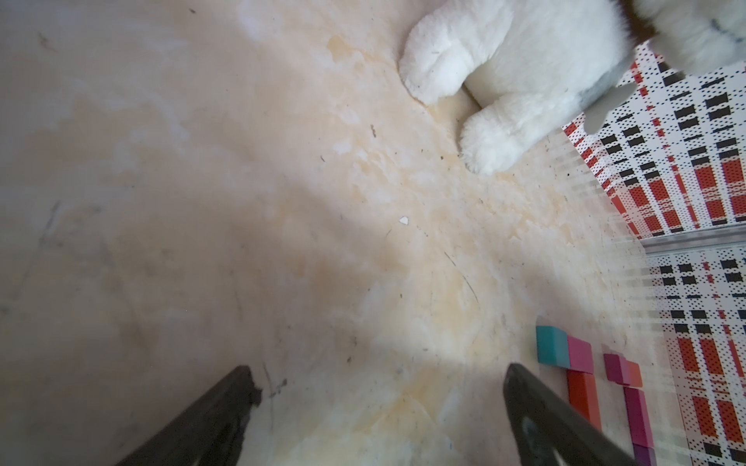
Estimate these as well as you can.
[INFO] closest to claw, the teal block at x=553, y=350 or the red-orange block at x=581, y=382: The teal block
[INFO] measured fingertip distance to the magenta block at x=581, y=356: 10.5 in
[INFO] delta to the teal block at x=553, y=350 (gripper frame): Right by 6.1 in; down by 4.1 in; forward by 3.8 in
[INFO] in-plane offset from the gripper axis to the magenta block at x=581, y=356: Right by 7.9 in; down by 5.2 in
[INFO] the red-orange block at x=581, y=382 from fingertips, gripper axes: Right by 7.8 in; down by 5.8 in; forward by 4.0 in
